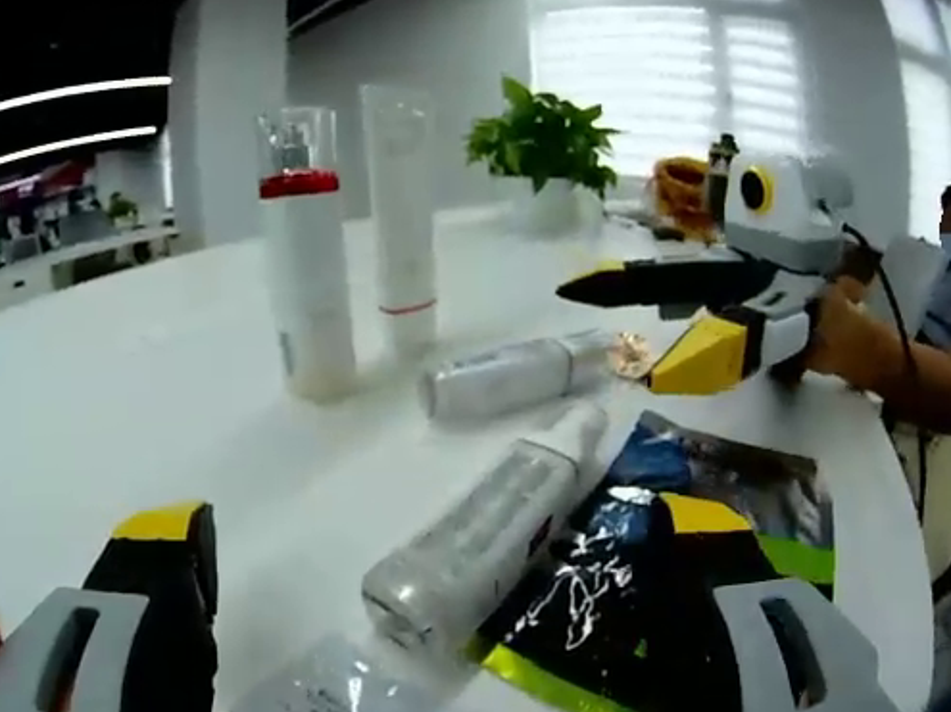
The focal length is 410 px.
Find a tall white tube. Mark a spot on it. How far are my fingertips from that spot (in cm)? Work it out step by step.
Where the fingertips would meet: pixel (413, 477), depth ~ 12.4 cm
Tall white tube: pixel (402, 229), depth ~ 26.4 cm
Forward = object depth - fingertip depth = 26.4 - 12.4 = 14.0 cm
Right of the fingertips ~ -1.0 cm
Down from the fingertips ~ -11.1 cm
Total distance = sqrt(forward**2 + right**2 + down**2) = sqrt(14.0**2 + (-1.0)**2 + (-11.1)**2) = 17.9 cm
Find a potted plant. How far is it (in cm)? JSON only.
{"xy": [546, 152], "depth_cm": 80.9}
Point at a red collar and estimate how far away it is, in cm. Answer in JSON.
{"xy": [300, 185], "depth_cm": 19.2}
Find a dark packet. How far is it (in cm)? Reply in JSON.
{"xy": [633, 555], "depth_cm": 11.1}
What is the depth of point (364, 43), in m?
2.788
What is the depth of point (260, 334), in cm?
33.9
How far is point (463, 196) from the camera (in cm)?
266.7
